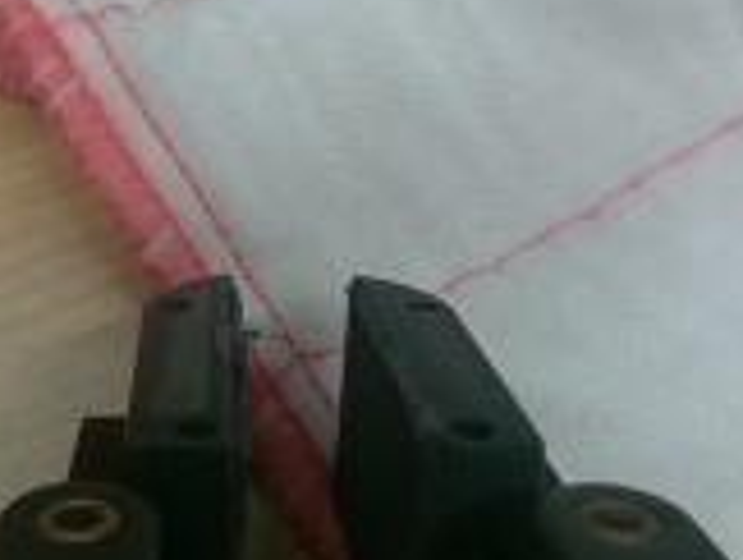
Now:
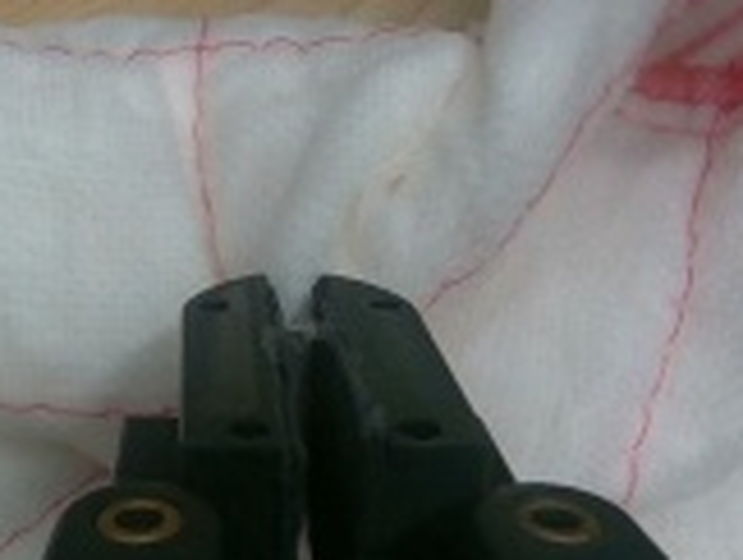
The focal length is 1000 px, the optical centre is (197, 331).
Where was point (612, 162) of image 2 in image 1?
out of view
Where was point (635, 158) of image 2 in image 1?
out of view
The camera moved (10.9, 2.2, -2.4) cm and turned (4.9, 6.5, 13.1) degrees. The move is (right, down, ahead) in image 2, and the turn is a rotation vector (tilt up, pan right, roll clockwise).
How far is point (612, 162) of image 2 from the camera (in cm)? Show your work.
Same point in image 1: out of view, so can't triangulate
Depth ≈ 12.5 cm
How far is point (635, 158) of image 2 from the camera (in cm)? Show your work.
Same point in image 1: out of view, so can't triangulate
Depth ≈ 12.6 cm
